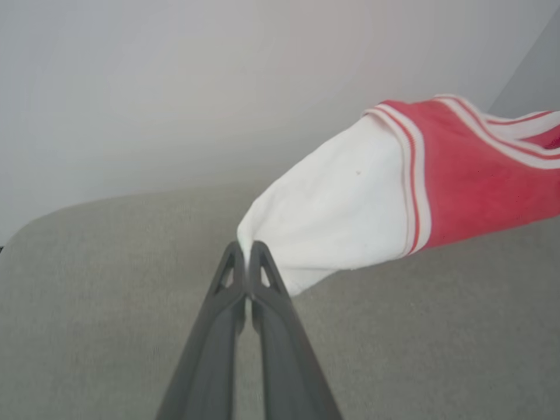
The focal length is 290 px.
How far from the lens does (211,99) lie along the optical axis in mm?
484

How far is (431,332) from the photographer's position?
0.28 meters

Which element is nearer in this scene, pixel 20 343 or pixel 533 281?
pixel 20 343

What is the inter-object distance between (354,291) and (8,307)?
0.36 metres

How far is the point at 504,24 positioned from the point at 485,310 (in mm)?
444

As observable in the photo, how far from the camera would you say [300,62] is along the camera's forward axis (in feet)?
1.50

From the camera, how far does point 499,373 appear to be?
26.9cm

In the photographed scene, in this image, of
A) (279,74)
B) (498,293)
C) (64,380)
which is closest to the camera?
(64,380)

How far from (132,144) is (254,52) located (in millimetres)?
295

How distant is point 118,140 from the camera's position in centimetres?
52.2

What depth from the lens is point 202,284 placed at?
0.29 meters

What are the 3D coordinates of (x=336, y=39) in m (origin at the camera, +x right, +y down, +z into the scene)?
(0.084, -0.258, 0.435)

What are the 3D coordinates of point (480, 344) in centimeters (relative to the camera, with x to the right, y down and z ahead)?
(18.5, 12.5, 28.2)

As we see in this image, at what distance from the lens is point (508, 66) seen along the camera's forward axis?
523 mm

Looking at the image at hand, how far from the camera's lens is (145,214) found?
34.7 cm

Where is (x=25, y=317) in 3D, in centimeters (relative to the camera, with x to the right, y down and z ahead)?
(-25.7, 11.0, 26.3)

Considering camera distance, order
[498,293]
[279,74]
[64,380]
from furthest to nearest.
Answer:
[279,74] → [498,293] → [64,380]

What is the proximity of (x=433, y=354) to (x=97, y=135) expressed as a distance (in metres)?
0.60

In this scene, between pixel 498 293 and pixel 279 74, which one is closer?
pixel 498 293

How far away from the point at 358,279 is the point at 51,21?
514mm

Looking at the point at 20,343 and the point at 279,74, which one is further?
the point at 279,74

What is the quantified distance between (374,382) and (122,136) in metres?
0.54

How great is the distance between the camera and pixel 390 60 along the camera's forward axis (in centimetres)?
47.7
